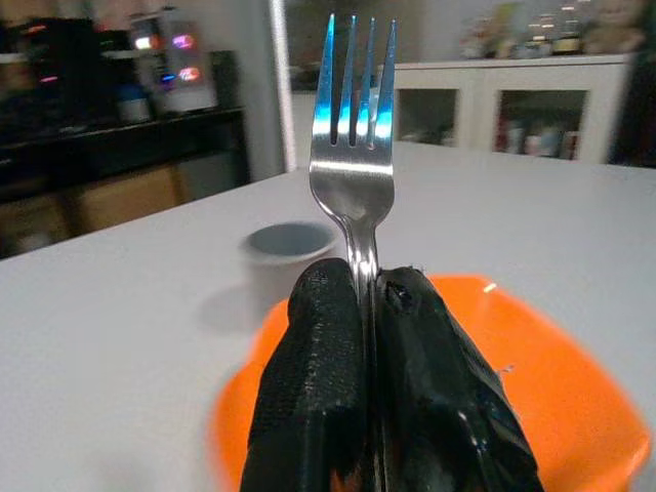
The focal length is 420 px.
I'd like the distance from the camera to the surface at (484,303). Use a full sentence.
The camera's distance to the surface at (484,303) comes out to 290 millimetres.

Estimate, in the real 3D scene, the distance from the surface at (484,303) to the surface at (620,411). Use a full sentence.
The actual distance between the surface at (484,303) and the surface at (620,411) is close to 102 millimetres.

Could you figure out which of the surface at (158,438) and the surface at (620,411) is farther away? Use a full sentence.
Measured from the camera, the farther of the surface at (158,438) and the surface at (620,411) is the surface at (158,438).

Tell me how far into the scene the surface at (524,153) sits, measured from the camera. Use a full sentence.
Relative to the camera, the surface at (524,153) sits at a depth of 1195 millimetres.

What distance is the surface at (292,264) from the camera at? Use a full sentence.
The depth at the surface at (292,264) is 315 millimetres.

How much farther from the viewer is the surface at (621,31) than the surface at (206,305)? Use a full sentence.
The depth of the surface at (621,31) exceeds that of the surface at (206,305) by 713 millimetres.

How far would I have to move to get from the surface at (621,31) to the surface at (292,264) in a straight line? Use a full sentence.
From the surface at (621,31) to the surface at (292,264) it is 1279 millimetres.

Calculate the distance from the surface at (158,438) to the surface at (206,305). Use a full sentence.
The real-world distance between the surface at (158,438) and the surface at (206,305) is approximately 154 millimetres.

